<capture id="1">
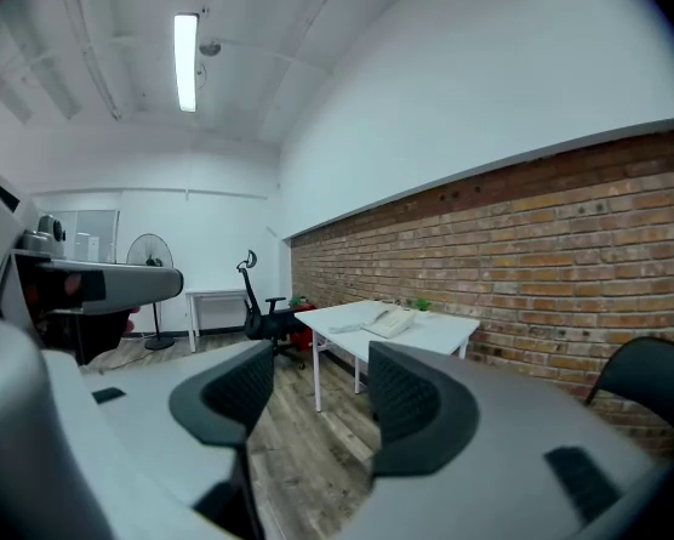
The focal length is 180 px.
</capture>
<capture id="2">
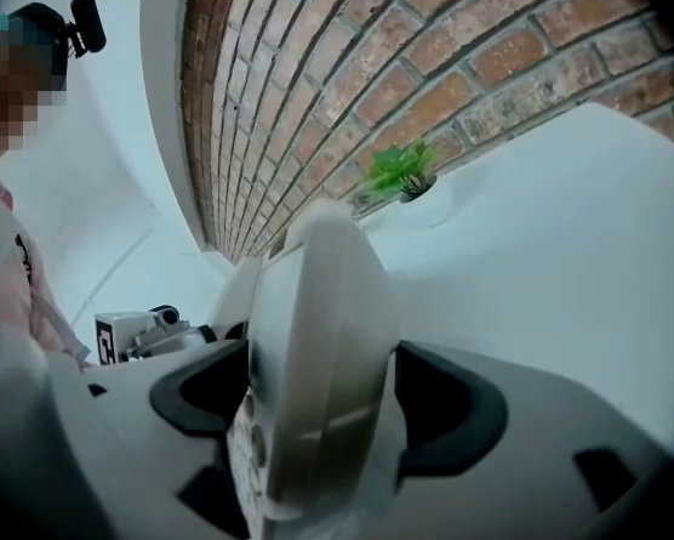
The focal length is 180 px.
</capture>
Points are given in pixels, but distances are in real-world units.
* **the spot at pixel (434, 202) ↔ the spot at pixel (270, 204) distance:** 0.551 meters
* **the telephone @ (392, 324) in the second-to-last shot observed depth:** 0.739 meters
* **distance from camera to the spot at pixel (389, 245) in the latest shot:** 0.249 meters
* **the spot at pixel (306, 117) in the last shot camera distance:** 0.281 meters
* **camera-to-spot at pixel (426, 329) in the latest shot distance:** 0.125 meters
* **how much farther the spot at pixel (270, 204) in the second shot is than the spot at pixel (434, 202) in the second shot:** 0.414 meters
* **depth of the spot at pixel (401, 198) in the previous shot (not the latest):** 1.090 meters
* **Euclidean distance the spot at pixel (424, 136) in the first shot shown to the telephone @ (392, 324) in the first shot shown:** 0.922 meters
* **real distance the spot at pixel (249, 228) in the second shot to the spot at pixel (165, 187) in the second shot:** 0.538 meters
